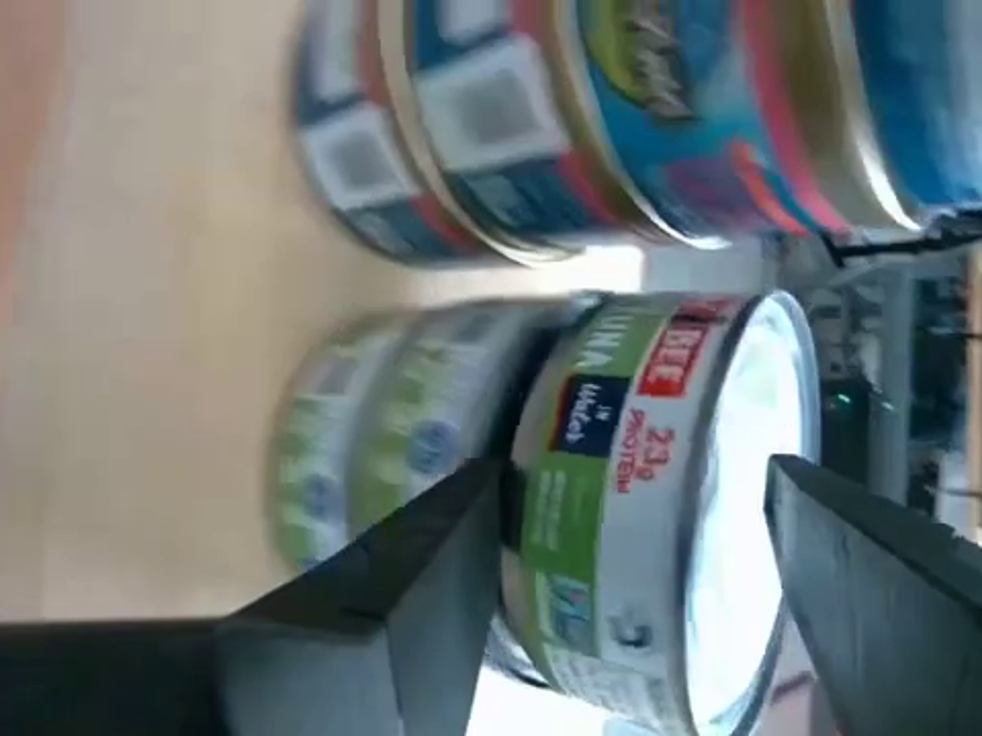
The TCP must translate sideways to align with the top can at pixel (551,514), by 15 mm to the left.
